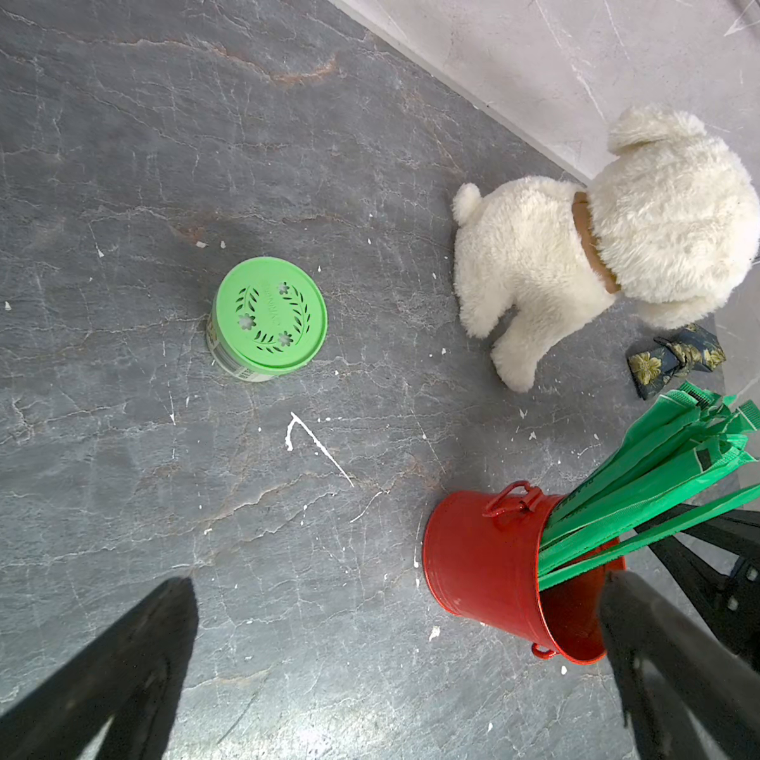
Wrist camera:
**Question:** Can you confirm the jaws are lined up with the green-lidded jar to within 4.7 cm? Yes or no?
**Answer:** No

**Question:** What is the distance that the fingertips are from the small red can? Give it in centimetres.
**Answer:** Approx. 21.1 cm

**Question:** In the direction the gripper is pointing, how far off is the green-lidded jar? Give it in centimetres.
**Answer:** Approx. 17.7 cm

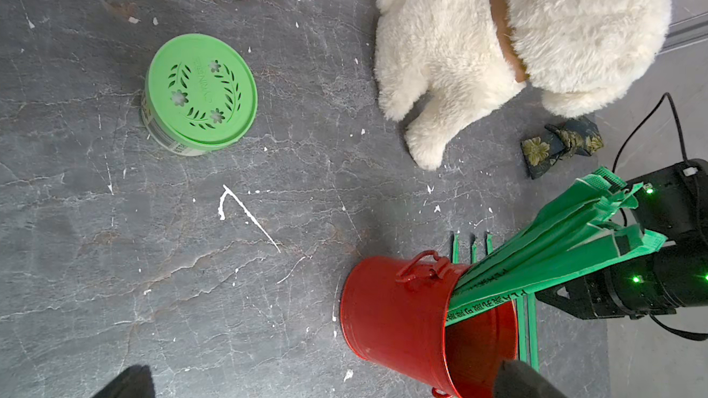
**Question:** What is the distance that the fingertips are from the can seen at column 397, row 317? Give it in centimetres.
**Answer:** Approx. 18.6 cm

